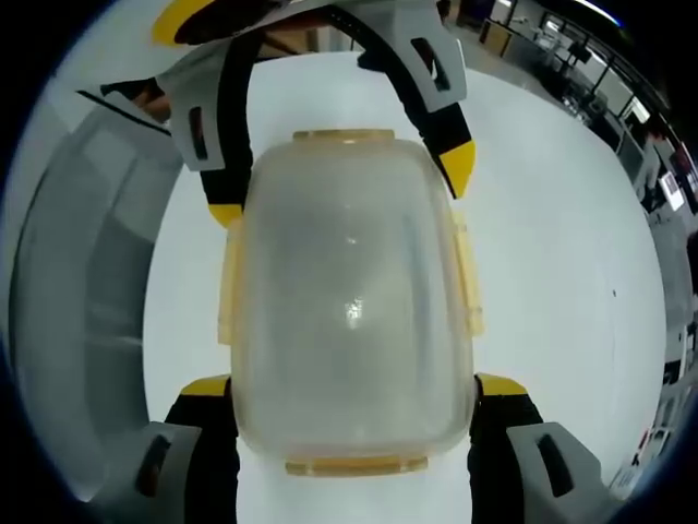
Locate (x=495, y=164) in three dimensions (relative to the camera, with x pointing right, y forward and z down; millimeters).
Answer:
(168, 213, -122)

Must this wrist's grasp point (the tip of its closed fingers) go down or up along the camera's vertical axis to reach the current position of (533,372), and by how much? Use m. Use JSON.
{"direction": "down", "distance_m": 0.039}

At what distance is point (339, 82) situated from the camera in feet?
0.849

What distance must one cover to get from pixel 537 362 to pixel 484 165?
8.41 inches

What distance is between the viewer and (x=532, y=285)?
170mm

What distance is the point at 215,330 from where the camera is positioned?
157 mm

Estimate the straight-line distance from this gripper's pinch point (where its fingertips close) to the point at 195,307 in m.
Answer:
0.150

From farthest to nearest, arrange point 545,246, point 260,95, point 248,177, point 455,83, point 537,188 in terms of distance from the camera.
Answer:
point 260,95
point 537,188
point 545,246
point 248,177
point 455,83

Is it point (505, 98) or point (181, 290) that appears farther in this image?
point (505, 98)

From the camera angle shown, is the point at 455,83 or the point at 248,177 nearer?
the point at 455,83

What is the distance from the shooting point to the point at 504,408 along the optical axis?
0.202ft

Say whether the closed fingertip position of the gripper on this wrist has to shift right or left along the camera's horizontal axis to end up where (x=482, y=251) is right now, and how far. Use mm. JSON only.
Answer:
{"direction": "right", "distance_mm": 102}

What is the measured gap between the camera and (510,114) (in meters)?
0.261

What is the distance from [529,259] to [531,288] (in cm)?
3.0

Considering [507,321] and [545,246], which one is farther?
[545,246]

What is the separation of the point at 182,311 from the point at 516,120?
52.3 cm

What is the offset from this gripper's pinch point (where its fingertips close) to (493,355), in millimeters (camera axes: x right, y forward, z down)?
(103, 25, 15)

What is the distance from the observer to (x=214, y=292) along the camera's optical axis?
16.6cm

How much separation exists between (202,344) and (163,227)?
13.8 centimetres

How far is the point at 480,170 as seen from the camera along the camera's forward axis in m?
0.208

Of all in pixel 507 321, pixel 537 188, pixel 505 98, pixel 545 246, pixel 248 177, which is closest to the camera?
pixel 248 177

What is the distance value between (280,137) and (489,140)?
25.8 cm

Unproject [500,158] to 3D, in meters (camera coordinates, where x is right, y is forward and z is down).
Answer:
(0.181, 0.217, -0.134)

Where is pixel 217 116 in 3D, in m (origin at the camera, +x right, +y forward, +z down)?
(-0.058, 0.070, -0.065)

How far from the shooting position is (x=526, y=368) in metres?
0.147

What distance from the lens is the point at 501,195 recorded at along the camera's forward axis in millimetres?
199

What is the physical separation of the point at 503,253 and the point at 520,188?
10.2 centimetres
